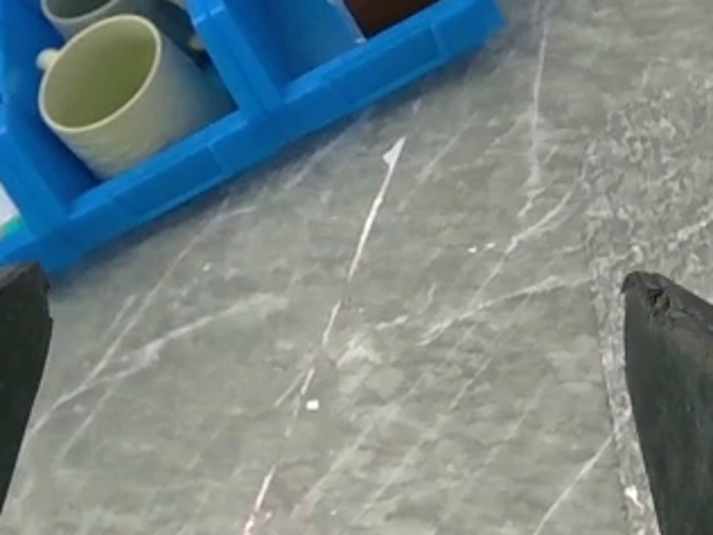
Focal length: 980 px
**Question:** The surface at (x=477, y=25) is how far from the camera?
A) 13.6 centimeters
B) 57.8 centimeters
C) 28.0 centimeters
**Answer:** B

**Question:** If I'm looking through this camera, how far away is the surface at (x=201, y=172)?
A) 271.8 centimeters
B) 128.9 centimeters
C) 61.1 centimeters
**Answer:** C

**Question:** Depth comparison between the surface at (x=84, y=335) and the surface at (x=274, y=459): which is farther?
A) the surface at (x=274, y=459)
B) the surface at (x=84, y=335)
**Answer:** B

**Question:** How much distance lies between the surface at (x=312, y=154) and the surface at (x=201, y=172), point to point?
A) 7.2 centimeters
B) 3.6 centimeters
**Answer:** A

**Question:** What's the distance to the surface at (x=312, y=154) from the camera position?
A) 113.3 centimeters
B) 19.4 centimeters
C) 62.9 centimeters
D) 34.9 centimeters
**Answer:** C

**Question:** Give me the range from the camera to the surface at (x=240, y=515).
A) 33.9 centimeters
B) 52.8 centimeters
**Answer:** B

